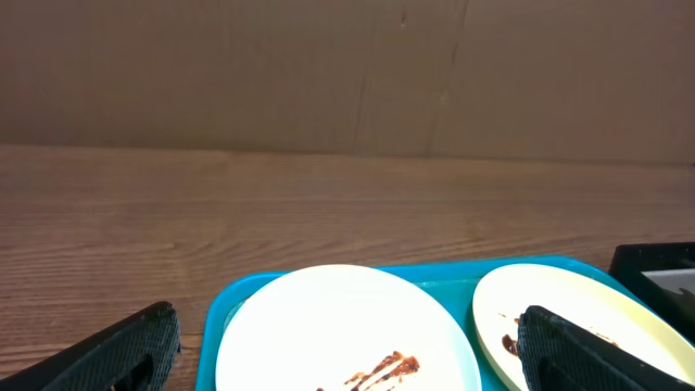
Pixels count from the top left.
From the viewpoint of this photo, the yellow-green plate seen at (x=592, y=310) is 34.5cm away.
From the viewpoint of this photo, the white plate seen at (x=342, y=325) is 29.7cm away.
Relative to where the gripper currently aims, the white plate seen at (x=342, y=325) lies 0.5cm to the left and 15.6cm down.
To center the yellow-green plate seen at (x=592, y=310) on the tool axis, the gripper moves 24.1cm to the right and 18.1cm down.
